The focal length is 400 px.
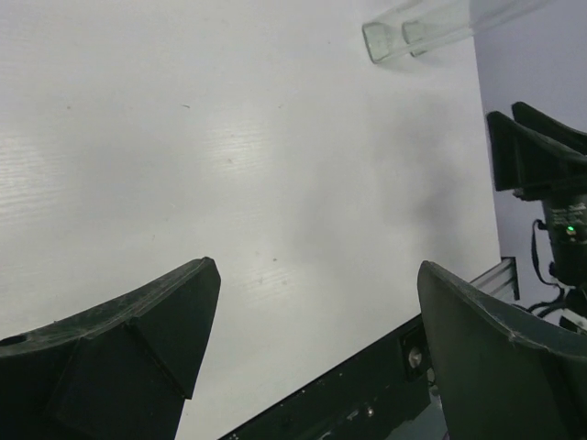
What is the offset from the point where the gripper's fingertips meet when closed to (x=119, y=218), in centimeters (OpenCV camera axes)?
(-14.4, -1.9, 17.5)

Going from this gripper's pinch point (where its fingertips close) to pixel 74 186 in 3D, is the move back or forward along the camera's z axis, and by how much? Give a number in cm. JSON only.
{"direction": "forward", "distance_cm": 15.8}

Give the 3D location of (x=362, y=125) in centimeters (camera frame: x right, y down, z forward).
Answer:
(9.0, -12.3, 51.0)

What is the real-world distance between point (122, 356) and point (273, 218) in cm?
33.3

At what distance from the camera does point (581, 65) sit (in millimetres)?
633

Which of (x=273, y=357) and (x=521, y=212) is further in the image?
(x=521, y=212)

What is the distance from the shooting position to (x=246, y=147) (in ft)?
1.311

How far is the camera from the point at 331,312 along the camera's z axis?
18.16 inches

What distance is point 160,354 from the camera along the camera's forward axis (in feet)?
0.338

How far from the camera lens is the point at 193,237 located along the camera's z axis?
361mm

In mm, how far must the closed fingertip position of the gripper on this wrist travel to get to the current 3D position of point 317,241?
304

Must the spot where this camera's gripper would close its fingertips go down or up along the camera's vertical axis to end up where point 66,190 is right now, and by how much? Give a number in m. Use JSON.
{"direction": "up", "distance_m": 0.040}

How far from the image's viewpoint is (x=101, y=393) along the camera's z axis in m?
0.078

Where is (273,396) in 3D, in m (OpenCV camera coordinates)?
(-0.019, 0.180, 0.405)

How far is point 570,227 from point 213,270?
385 millimetres

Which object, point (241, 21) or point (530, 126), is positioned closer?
point (241, 21)

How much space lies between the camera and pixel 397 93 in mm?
561

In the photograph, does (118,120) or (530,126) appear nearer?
(118,120)

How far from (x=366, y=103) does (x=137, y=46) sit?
287 millimetres

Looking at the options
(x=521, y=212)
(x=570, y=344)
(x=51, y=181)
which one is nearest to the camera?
(x=570, y=344)

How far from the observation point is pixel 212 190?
1.229ft

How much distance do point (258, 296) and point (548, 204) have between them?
312 mm

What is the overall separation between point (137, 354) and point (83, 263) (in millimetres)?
247

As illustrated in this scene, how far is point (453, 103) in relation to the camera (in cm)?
66.0

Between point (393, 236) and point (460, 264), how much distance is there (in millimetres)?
196

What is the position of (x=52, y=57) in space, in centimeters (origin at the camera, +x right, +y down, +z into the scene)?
(-17.2, -11.7, 30.1)

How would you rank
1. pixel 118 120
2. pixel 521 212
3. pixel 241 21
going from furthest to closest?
pixel 521 212
pixel 241 21
pixel 118 120
